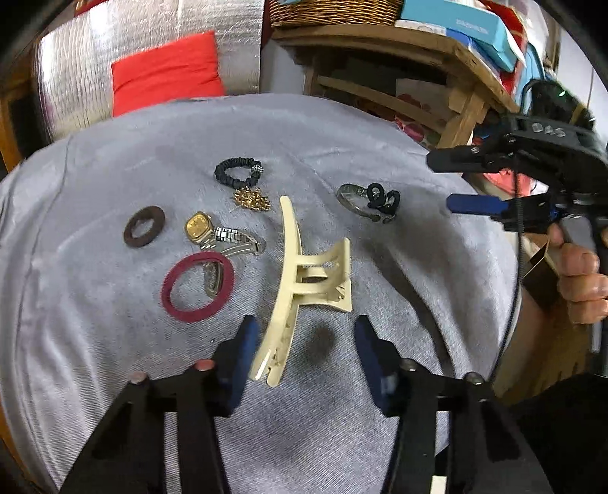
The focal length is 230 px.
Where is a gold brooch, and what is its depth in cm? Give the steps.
Location: (252, 199)
Opposite edges: (233, 196), (269, 200)
Apparent size = sqrt((269 - 233)^2 + (200 - 196)^2) = 36 px
Physical size ≈ 3.4 cm
Depth = focal length * physical size / apparent size = 230 * 3.4 / 36 = 21.7 cm
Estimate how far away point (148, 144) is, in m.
0.325
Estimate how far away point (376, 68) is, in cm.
66.8
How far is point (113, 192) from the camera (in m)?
0.229
